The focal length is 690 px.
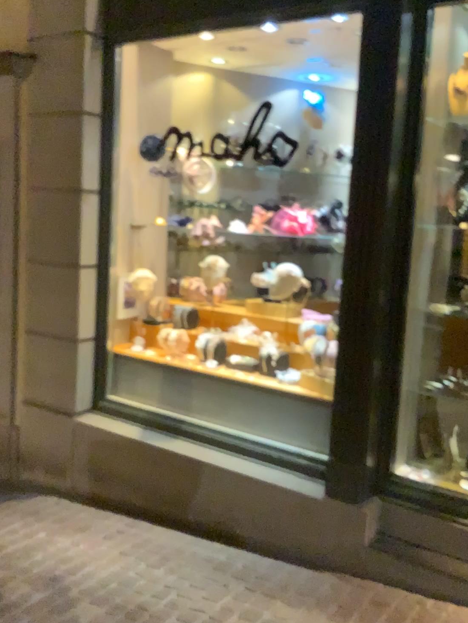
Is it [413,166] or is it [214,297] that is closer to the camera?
[413,166]

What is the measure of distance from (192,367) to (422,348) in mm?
1384

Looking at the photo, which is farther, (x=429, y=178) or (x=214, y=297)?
(x=214, y=297)

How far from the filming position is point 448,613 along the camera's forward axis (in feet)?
9.82

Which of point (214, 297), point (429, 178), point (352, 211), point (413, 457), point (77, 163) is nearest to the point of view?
point (352, 211)

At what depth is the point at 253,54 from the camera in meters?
4.31

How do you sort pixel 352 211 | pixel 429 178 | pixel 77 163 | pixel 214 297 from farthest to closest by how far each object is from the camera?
pixel 214 297 > pixel 77 163 > pixel 429 178 > pixel 352 211

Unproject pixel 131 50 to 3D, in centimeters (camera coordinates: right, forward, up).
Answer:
(-68, 450, 172)

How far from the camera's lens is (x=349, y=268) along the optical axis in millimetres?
3280

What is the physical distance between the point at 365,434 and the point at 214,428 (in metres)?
1.05

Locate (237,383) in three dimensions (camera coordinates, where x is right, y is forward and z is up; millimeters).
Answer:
(19, 4116, -429)

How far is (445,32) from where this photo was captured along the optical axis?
3457 millimetres

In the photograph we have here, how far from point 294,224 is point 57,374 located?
6.05ft

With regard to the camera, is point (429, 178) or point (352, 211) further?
point (429, 178)

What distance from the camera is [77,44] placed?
4178 mm

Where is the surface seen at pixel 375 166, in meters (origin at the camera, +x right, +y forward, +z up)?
(0.65, 3.20, 0.68)

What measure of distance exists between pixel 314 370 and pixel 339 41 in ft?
6.45

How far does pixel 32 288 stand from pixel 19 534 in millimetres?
1592

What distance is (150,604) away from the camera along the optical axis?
309cm

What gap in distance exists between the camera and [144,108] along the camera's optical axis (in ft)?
15.1

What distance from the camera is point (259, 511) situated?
3646 mm

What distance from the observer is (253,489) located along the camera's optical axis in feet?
12.0

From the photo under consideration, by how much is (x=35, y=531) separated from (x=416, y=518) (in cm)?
206
